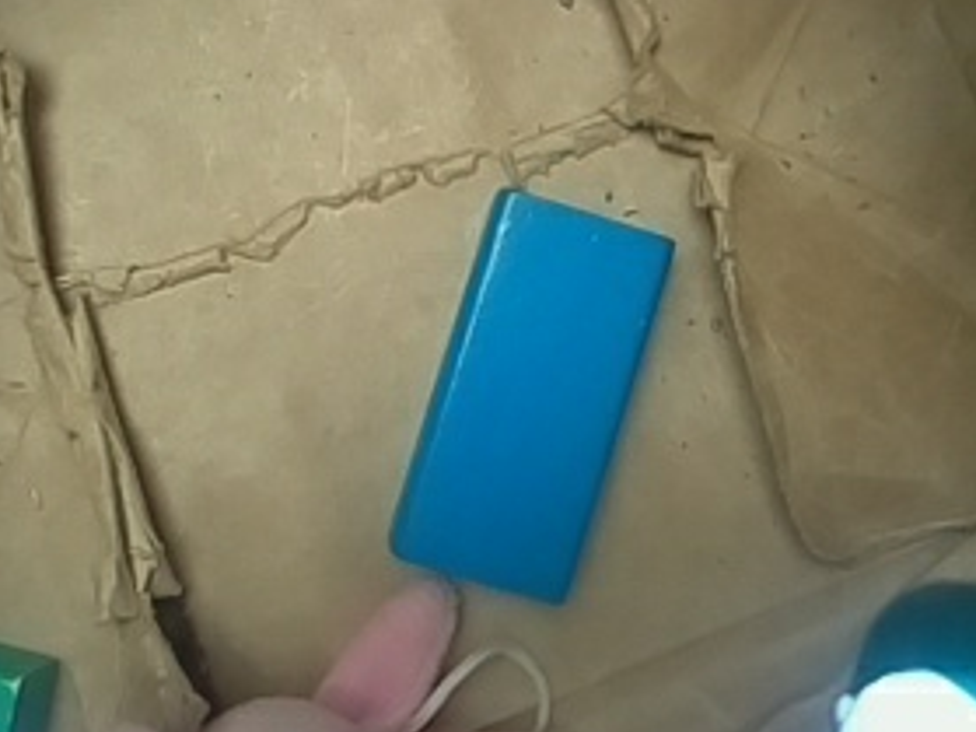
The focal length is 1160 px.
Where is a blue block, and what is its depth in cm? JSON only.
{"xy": [564, 288], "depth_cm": 18.3}
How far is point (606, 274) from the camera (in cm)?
18.3
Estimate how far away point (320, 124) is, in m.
0.196
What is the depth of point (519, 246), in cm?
18.3
